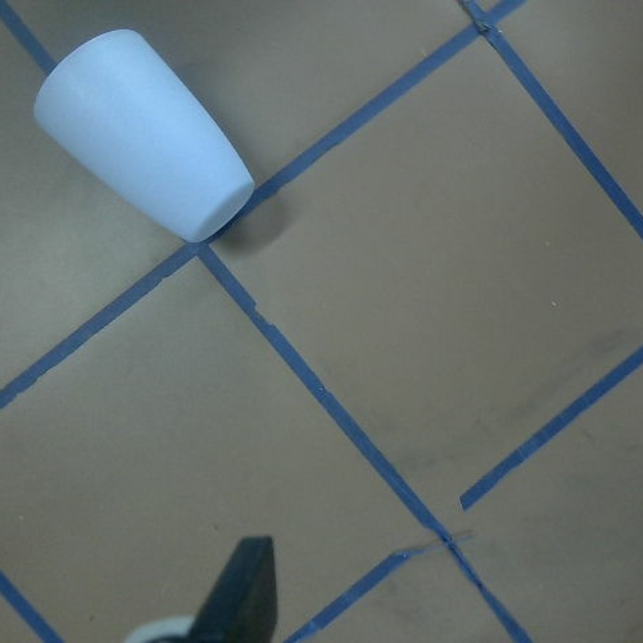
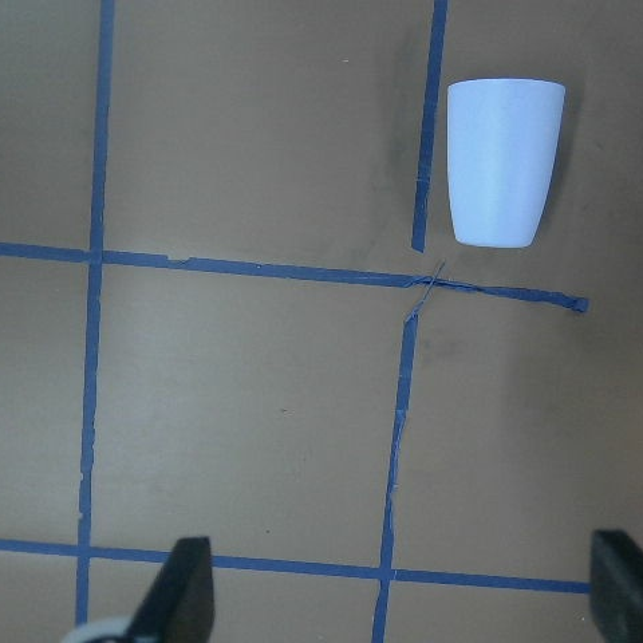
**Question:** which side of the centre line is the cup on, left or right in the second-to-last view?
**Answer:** left

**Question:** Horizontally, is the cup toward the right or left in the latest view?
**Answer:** right

